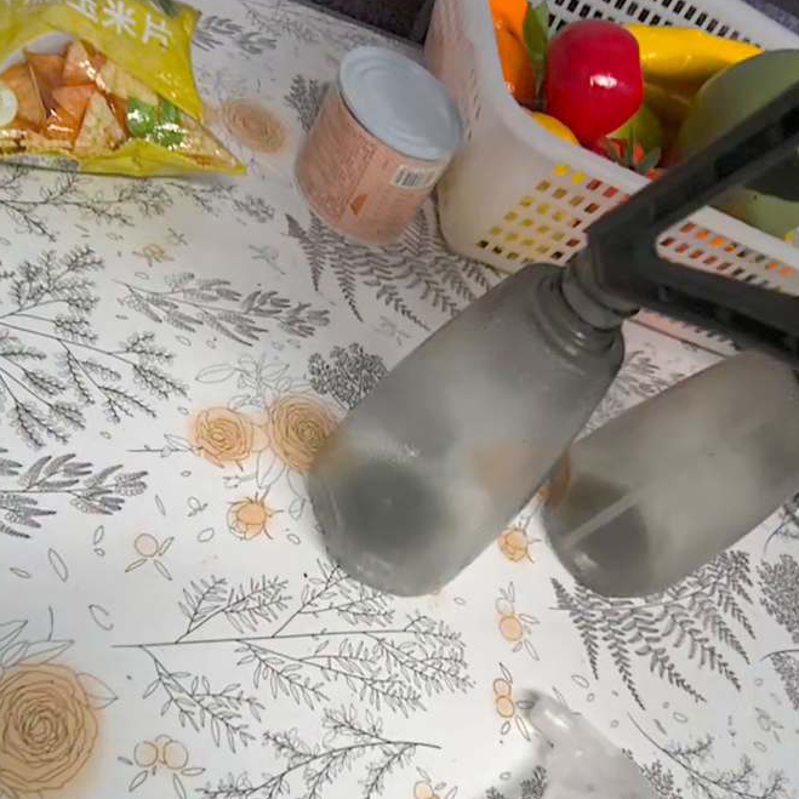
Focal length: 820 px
Query: The yellow snack bag at (76, 53) never gets reached by a sideways scan starting at the image centre if the scan goes which way, left or right?
Result: right
Query: Compared with panning right, does panning the camera left carry less or more chance of the yellow snack bag at (76, 53) blocking the middle of the view?
Result: more
